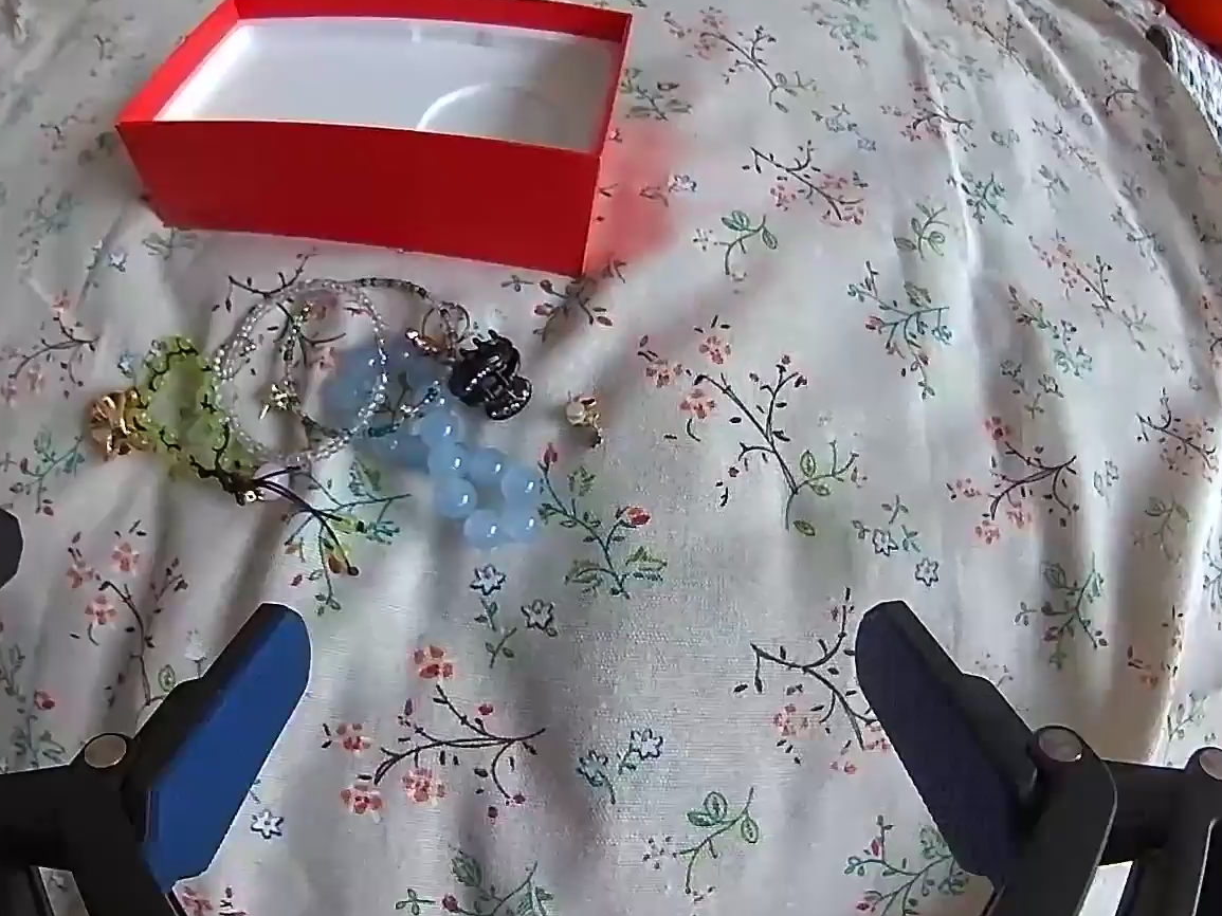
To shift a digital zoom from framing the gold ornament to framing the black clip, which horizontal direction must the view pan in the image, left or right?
right

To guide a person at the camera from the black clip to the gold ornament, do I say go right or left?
left

